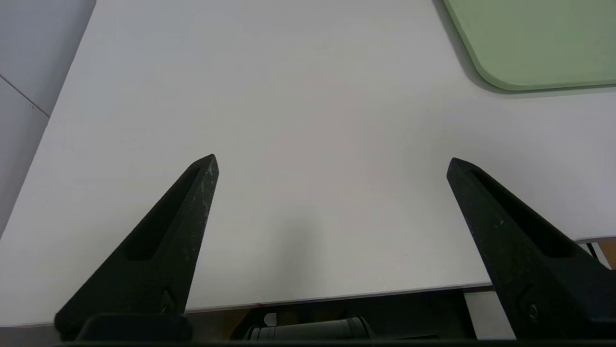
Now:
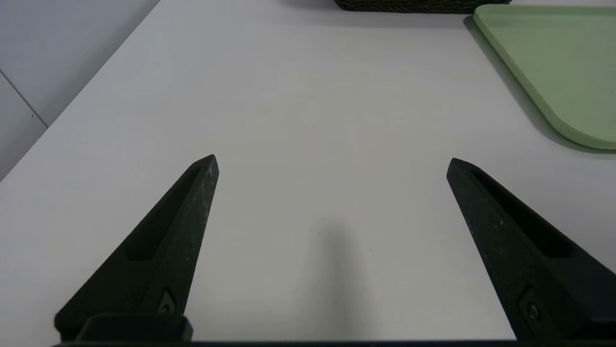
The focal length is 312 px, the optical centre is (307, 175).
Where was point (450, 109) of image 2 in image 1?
[395, 63]
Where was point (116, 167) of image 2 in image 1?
[120, 147]
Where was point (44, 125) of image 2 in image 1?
[45, 114]
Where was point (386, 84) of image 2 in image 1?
[341, 43]
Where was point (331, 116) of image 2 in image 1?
[293, 81]
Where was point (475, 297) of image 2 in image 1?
[401, 217]
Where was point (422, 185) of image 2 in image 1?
[368, 137]
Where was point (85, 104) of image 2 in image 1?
[75, 90]
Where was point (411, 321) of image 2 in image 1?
[356, 238]
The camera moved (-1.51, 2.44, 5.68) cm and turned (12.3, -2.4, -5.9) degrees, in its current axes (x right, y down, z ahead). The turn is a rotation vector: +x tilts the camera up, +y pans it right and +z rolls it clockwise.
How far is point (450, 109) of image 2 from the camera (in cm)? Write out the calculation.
Same point in image 1: (395, 63)
Lens distortion: small
With the camera's turn undone = (395, 63) rotated by (-12.3, 2.4, 5.9) degrees = (412, 143)
Disparity in x = 412 − 450 = -38 px
Pixels from centre = 412 − 307 = 105 px
Depth = (focal length × move right − pixels from centre × move ahead) / disparity = (312 × (-1.51) − 105 × 5.68) / (-38) = (-471.12 − 596.4) / (-38) = -1067.52 / (-38) = 28.1 cm
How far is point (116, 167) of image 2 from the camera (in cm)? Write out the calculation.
Same point in image 1: (120, 147)
Lens distortion: small
With the camera's turn undone = (120, 147) rotated by (-12.3, 2.4, 5.9) degrees = (138, 196)
Disparity in y = 196 − 167 = 29 px
Pixels from centre = 196 − 175 = 21 px
Depth = (focal length × move down − pixels from centre × move ahead) / disparity = (312 × 2.44 − 21 × 5.68) / 29 = (761.28 − 119.28) / 29 = 642 / 29 = 22.1 cm
